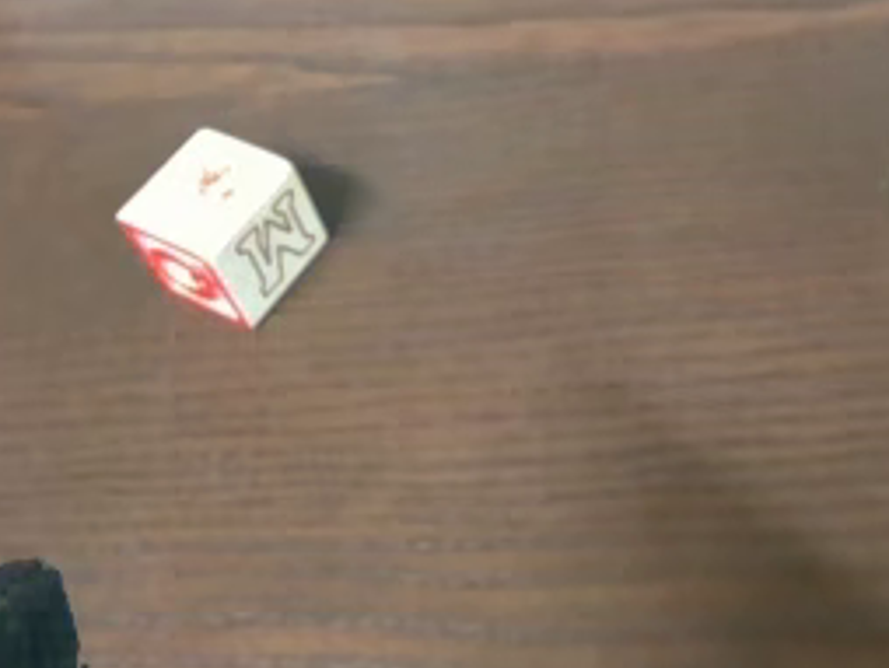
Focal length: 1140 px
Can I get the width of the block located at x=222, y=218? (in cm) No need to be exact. I'd put it at 4 centimeters.
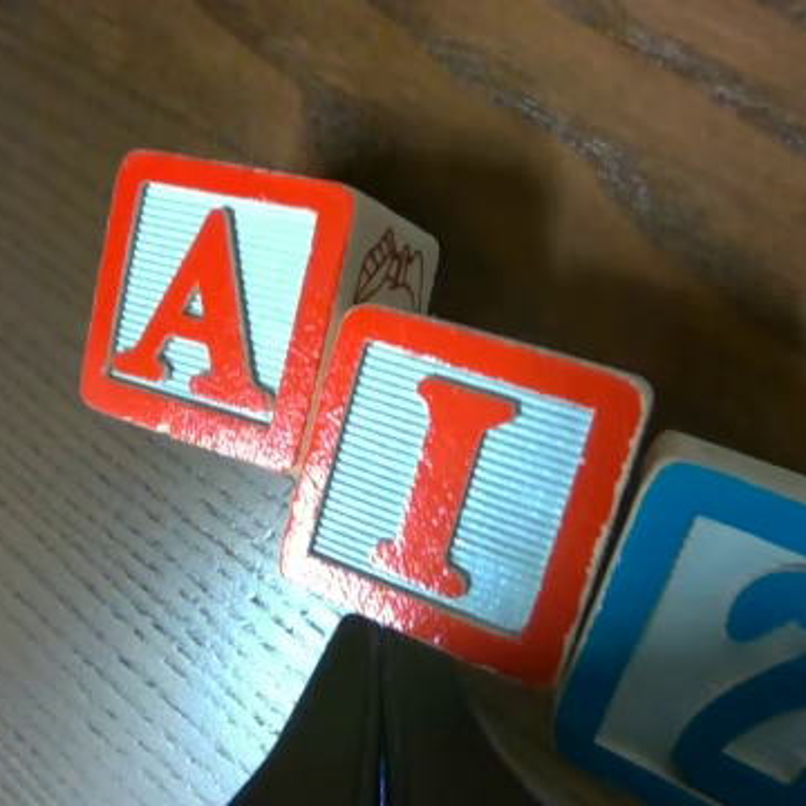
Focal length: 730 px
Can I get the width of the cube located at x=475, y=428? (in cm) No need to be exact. I'd put it at 3 centimeters.
